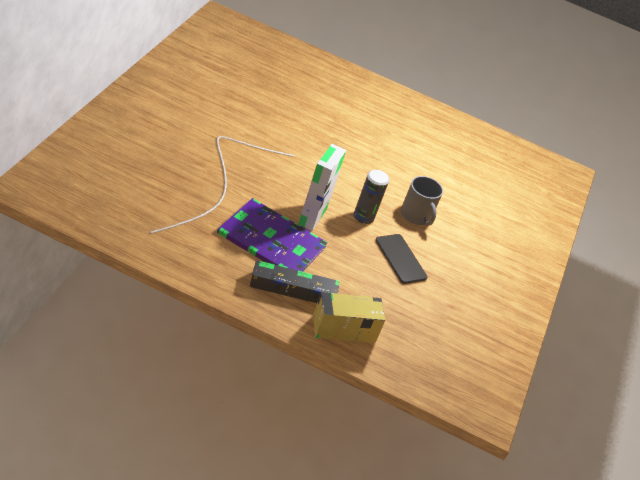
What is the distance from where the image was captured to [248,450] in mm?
2455

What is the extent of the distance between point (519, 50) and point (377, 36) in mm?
699

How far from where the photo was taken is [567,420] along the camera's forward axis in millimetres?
2792

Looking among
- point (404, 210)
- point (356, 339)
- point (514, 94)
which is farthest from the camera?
point (514, 94)

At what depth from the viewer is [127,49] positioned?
2409 millimetres

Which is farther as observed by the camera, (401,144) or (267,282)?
(401,144)

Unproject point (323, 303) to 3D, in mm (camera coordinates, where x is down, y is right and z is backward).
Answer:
(130, 7, -1931)

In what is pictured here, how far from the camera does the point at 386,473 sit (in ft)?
8.223

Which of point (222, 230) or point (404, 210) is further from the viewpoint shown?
point (404, 210)

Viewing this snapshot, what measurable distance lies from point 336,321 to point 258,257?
10.40 inches

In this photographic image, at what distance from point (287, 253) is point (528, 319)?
57.3 cm

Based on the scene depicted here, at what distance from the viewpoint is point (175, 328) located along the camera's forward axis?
2.685 metres

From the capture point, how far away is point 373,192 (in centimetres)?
218.1

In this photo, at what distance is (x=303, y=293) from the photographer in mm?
2015

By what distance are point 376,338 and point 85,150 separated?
81.8 centimetres

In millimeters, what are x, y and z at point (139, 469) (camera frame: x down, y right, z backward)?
(570, -449, -2340)

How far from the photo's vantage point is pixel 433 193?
2314 millimetres

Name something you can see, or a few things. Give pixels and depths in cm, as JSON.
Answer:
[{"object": "box", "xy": [322, 186], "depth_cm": 210.3}]
